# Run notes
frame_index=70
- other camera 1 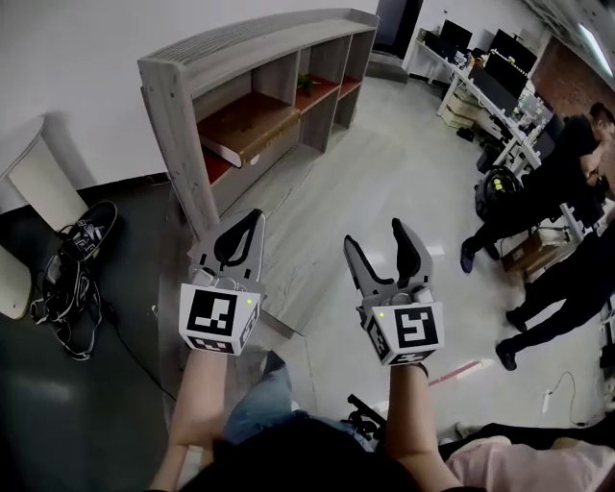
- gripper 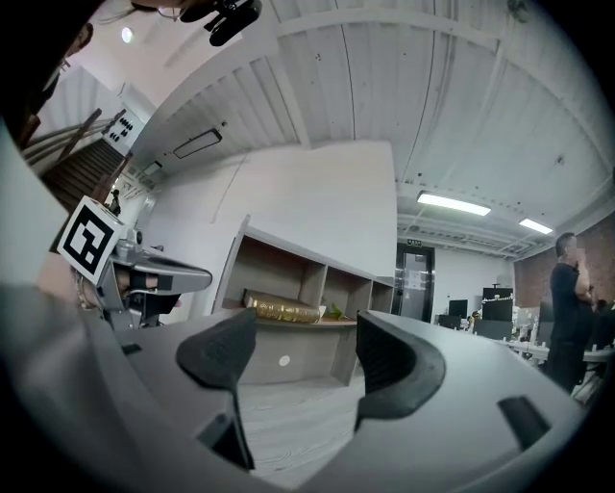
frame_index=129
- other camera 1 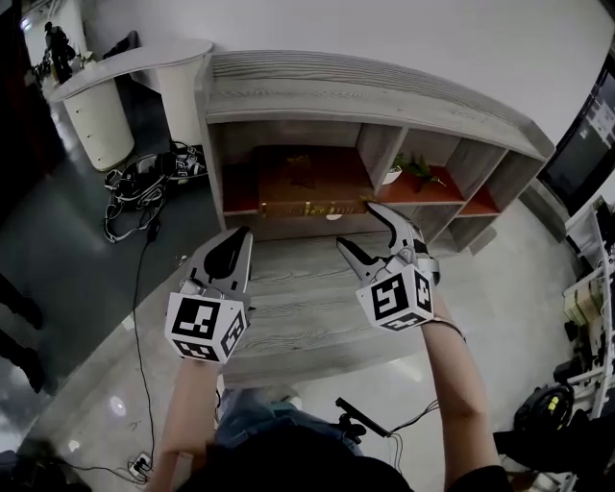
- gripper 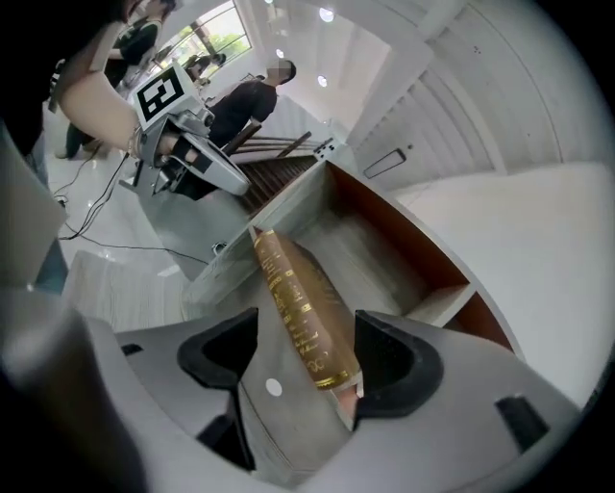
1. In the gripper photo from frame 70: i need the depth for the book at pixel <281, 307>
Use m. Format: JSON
{"result_m": 0.37}
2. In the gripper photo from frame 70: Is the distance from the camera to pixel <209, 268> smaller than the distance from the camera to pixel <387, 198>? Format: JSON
{"result": false}
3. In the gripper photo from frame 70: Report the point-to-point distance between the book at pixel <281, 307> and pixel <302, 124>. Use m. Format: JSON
{"result_m": 1.65}
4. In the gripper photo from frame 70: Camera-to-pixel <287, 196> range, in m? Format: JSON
{"result_m": 1.41}
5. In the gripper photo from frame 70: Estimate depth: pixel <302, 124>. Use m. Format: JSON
{"result_m": 1.27}
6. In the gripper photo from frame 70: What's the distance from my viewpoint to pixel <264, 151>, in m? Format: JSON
{"result_m": 1.84}
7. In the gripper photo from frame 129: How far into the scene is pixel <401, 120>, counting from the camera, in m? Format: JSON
{"result_m": 1.32}
